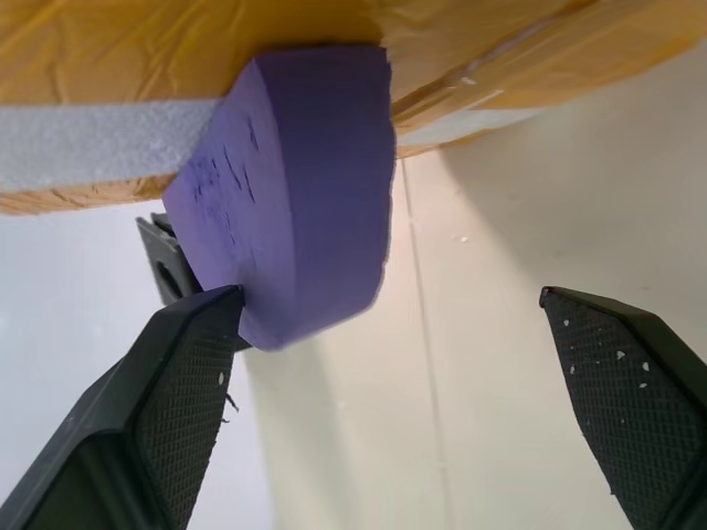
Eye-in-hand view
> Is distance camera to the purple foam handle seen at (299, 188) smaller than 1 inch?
no
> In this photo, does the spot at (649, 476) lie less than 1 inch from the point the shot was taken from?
no
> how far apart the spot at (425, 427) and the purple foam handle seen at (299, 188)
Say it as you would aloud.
eleven inches
